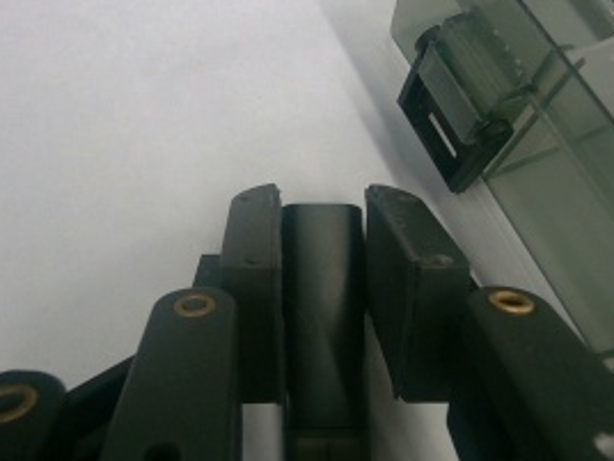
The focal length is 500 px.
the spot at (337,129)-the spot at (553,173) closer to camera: spot at (553,173)
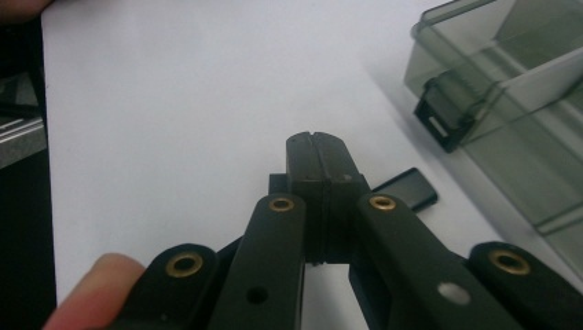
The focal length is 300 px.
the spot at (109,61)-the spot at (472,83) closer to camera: spot at (472,83)
